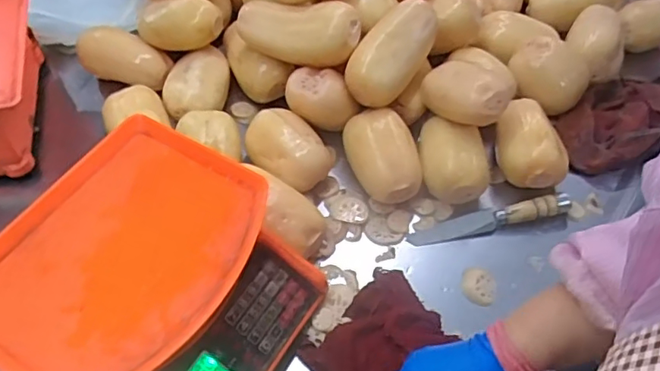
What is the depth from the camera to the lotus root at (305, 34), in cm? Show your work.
Edge pixels: (238, 34), (361, 32)
True span parallel to the image plane ≈ 16.0 cm
Span in pixels = √((361 - 238)² + (34 - 32)²) = 123 px
Focal length ≈ 550 px
Depth = focal length × true span / span in pixels = 550 × 16.0 / 123 = 71.5 cm
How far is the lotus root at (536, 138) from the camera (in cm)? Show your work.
Edge pixels: (528, 98), (528, 189)
True span parallel to the image plane ≈ 11.8 cm
Span in pixels = 189 - 98 = 91 px
Depth = focal length × true span / span in pixels = 550 × 11.8 / 91 = 71.3 cm
